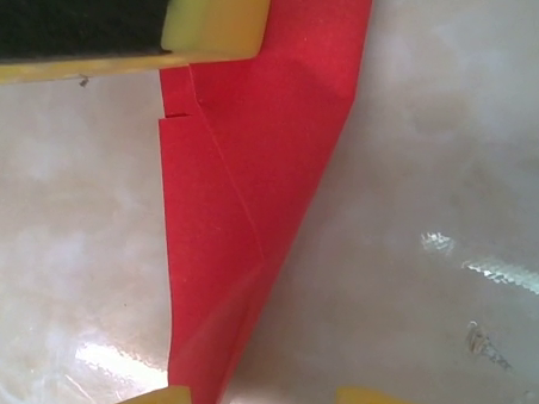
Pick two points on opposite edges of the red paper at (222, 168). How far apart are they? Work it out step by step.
True size ≈ 4.0 cm
Opposite edges: (161, 141), (307, 205)
Apparent size = √((307 − 161)² + (205 − 141)²) = 159 px
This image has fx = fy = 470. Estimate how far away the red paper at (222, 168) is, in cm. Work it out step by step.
Distance = focal length × true size / apparent size = 470 × 4.0 / 159 = 11.8 cm
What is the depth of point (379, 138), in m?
0.11
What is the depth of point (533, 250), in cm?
10.7
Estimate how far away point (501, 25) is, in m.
0.10
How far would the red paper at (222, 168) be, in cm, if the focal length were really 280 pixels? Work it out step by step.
Distance = focal length × true size / apparent size = 280 × 4.0 / 159 = 7.0 cm
